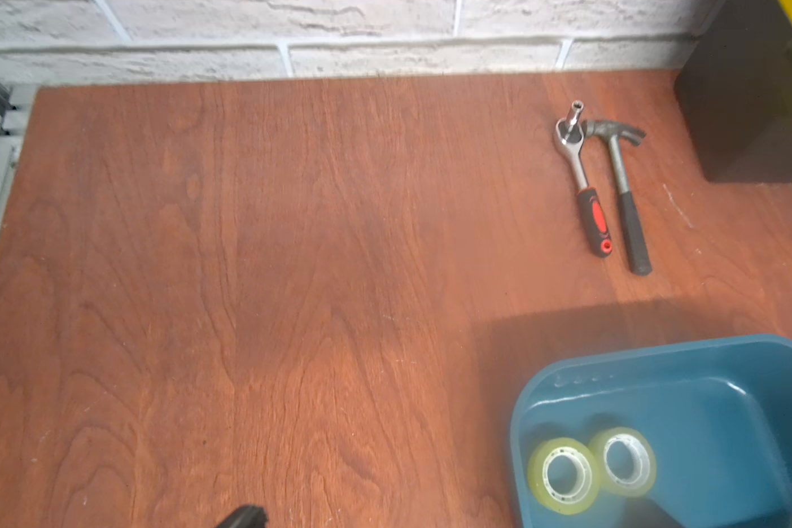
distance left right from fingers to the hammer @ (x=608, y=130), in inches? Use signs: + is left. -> -7
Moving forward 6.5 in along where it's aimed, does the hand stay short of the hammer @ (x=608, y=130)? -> Yes.
